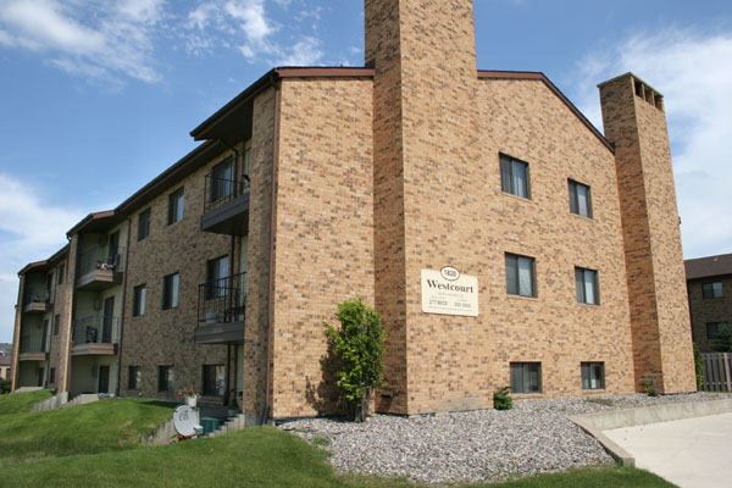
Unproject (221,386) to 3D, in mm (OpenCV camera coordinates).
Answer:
(-4297, 4225, 17109)

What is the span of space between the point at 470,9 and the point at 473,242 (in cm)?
682

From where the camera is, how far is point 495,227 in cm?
1644

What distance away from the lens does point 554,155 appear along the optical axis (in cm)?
1928

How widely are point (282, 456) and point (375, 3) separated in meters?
11.6

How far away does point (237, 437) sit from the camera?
10180 millimetres

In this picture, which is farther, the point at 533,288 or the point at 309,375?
the point at 533,288

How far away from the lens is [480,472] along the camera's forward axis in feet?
27.7

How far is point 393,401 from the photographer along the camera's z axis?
12.6 meters

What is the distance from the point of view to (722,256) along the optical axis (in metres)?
42.0

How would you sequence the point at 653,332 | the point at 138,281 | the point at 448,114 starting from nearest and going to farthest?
1. the point at 448,114
2. the point at 653,332
3. the point at 138,281

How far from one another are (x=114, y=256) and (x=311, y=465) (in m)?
20.9

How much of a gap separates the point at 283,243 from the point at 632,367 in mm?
14290

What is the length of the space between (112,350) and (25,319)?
1837 centimetres

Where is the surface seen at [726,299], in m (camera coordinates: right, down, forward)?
(24.15, 3.72, 38.56)

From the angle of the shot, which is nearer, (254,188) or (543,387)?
(254,188)

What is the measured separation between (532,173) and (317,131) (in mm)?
7902

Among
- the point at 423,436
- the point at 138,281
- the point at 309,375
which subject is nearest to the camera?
the point at 423,436

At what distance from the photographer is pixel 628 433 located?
42.0 ft

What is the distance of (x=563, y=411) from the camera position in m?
13.8

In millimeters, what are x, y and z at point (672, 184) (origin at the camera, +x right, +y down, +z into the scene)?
(12053, -2324, 22609)

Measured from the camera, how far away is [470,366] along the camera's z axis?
13633mm

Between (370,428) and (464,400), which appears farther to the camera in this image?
(464,400)
